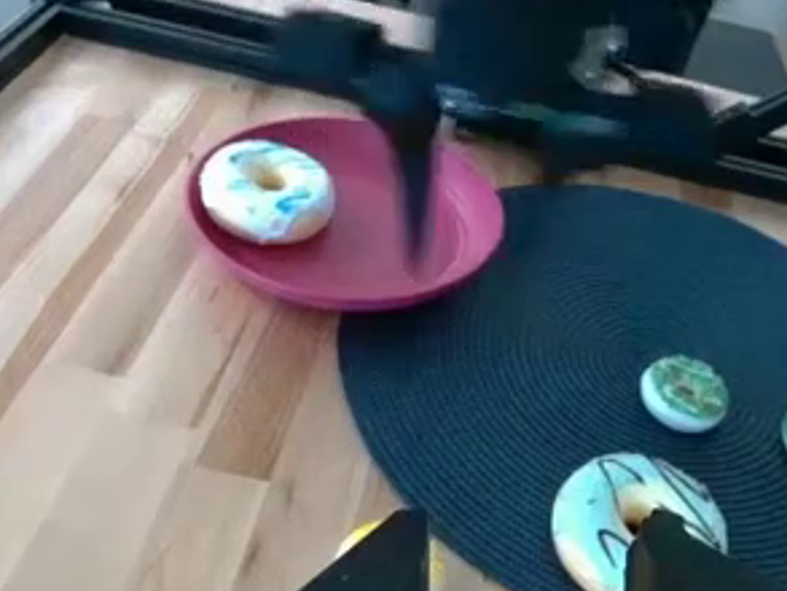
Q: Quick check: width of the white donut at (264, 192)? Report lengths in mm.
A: About 78 millimeters.
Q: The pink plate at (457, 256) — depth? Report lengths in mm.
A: Depth: 559 millimeters.
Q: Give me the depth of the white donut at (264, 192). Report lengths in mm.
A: Roughly 527 millimeters.
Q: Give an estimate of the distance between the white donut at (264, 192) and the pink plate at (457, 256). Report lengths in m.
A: Around 0.126 meters, point to point.
